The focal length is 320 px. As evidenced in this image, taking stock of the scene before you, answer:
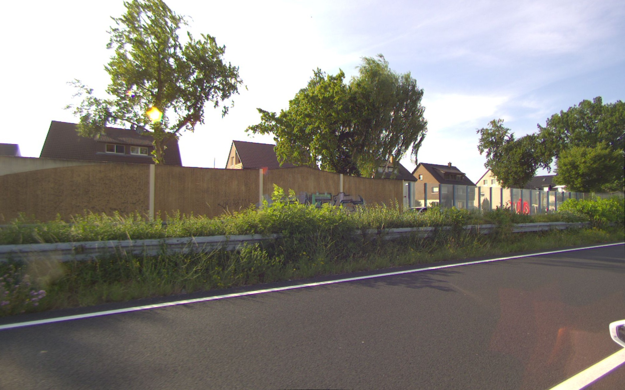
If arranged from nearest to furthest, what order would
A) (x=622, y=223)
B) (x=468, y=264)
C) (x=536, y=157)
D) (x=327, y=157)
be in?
(x=468, y=264) < (x=622, y=223) < (x=327, y=157) < (x=536, y=157)

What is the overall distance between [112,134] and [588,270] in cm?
4122

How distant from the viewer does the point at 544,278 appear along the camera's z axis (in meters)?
6.09

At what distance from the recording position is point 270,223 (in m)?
7.03

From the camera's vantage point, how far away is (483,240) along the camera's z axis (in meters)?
10.3

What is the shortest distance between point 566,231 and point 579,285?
30.9 feet

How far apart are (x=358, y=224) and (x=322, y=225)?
3.48 ft

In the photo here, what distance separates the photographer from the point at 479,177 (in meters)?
77.7

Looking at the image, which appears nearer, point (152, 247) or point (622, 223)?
point (152, 247)

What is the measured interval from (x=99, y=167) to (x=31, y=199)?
9.67 feet

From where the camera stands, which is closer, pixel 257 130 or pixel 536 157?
pixel 257 130

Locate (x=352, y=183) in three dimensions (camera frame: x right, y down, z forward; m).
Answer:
(2.71, -0.99, 23.37)

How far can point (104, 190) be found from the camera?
15.7 metres

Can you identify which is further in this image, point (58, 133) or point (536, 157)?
point (536, 157)

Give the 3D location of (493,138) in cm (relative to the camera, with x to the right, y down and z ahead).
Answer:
(2615, -822, 4696)

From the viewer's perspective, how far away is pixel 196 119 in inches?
768

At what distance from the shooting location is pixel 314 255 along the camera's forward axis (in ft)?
22.4

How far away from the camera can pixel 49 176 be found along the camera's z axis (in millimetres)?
14643

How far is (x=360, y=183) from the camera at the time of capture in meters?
23.7

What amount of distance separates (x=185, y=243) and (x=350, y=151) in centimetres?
2220

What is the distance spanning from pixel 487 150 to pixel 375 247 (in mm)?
47140

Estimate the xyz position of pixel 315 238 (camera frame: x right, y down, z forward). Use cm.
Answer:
(1, 89, 728)

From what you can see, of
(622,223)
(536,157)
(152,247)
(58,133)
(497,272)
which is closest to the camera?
(152,247)
